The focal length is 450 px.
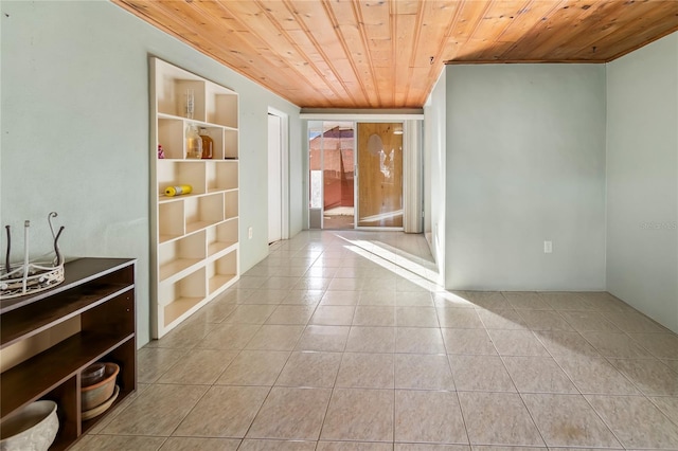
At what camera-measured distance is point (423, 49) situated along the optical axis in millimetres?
3715

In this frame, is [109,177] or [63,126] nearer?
[63,126]

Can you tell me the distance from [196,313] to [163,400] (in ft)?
4.68

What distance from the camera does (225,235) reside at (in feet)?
15.5

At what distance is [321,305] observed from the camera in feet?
13.1

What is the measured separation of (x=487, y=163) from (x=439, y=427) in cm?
285

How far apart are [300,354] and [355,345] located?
1.28ft

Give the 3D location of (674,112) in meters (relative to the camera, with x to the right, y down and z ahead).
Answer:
(2.37, -0.80, 3.19)

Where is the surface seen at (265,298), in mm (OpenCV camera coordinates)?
(-688, 678, 4207)

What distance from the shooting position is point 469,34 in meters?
3.28

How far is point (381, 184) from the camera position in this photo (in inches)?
338

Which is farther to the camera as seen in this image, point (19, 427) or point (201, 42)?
point (201, 42)

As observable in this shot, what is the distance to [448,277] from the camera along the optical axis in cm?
447

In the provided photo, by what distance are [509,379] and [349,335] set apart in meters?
1.15

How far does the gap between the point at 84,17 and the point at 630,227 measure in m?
4.23

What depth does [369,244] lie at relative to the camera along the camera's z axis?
7.18m

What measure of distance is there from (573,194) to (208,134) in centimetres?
349

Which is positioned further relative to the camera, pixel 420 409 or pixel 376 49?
pixel 376 49

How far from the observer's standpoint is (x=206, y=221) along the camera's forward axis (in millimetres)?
4270

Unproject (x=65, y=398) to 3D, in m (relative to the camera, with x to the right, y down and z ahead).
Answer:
(-1.20, 0.76, 1.97)

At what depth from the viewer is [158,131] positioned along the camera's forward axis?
11.4 feet

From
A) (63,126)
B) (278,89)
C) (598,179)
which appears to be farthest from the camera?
(278,89)

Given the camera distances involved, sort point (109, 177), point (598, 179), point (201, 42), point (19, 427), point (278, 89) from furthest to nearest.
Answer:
point (278, 89), point (598, 179), point (201, 42), point (109, 177), point (19, 427)
